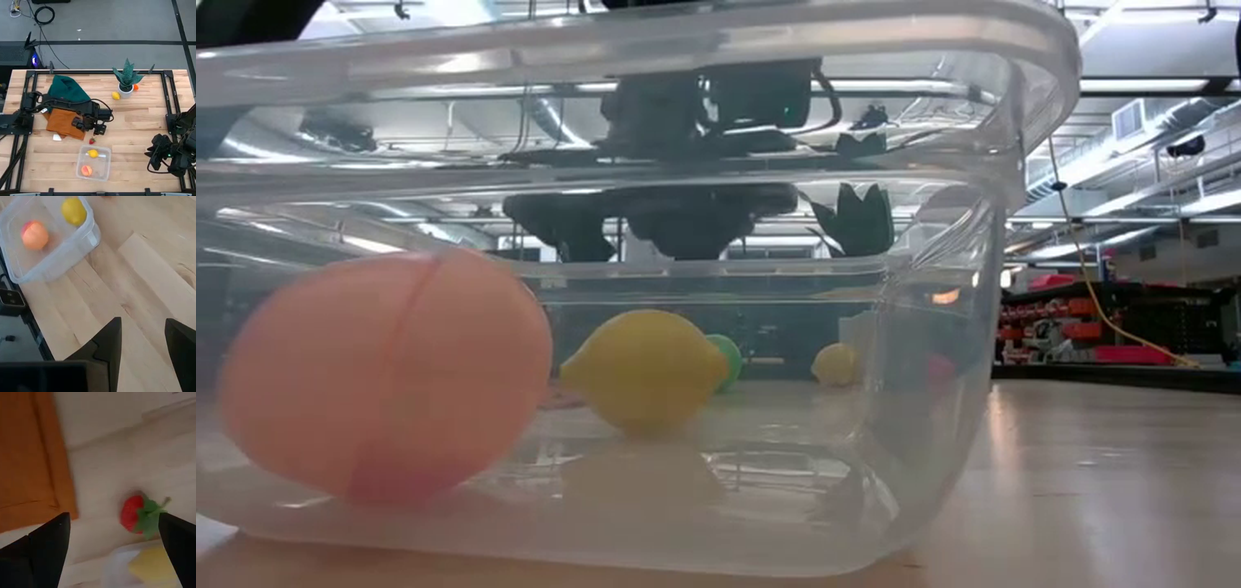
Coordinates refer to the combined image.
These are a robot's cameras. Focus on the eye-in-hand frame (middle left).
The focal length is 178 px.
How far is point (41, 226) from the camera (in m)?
0.33
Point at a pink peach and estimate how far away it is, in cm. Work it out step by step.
Position in the image: (34, 236)
Opposite edges: (35, 220), (35, 250)
Apparent size = 250 - 220 = 30 px
Real size ≈ 5.4 cm
Depth = focal length * real size / apparent size = 178 * 5.4 / 30 = 32.0 cm
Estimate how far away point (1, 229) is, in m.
0.33
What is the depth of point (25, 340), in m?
1.40
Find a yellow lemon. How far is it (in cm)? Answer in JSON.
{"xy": [73, 211], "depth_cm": 29.9}
